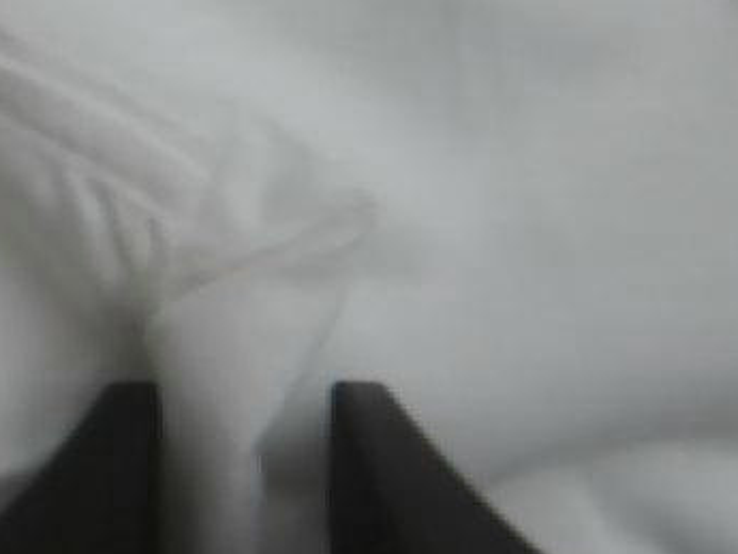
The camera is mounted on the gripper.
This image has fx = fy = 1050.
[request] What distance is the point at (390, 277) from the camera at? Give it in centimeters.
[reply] 13.8
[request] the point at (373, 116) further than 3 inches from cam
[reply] yep
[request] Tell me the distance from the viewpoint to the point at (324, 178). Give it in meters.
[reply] 0.134
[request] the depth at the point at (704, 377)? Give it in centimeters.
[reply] 14.6
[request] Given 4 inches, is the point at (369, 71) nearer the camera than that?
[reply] nope
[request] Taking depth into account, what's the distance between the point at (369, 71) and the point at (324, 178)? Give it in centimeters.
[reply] 1.6
